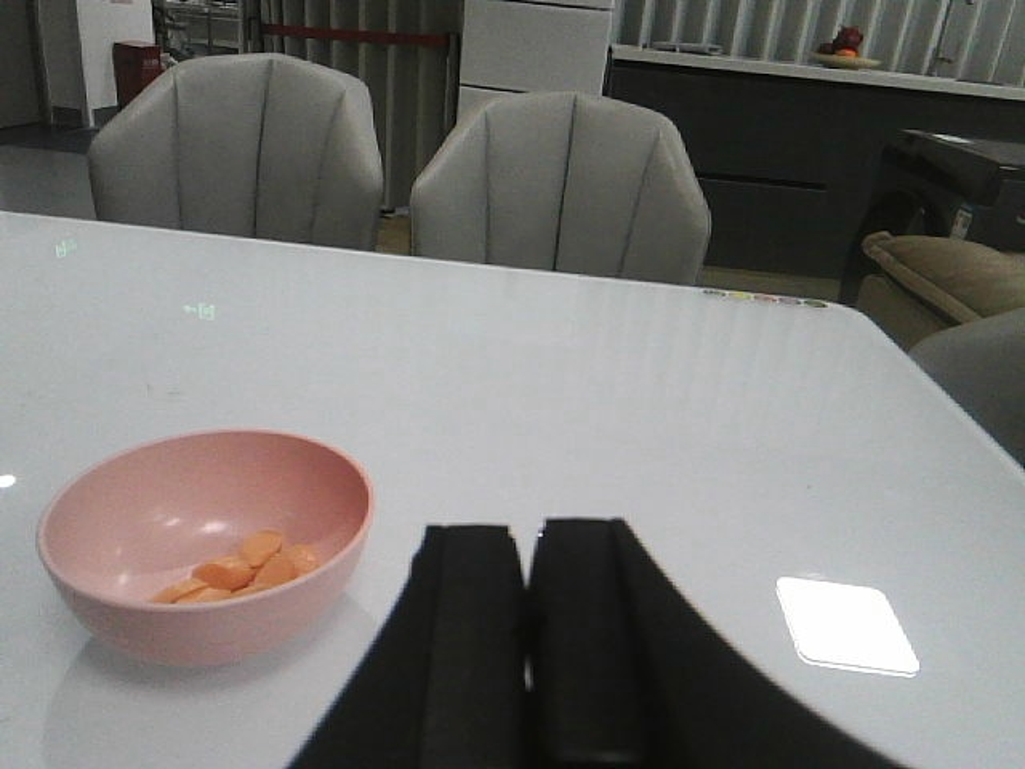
### What would you say the width of the pink bowl @ <168, 505> is (centimetres)?
Around 12.3 cm across.

### Need depth of the pink bowl @ <168, 505> from the camera. Answer in centimetres.
Looks like 38.9 cm.

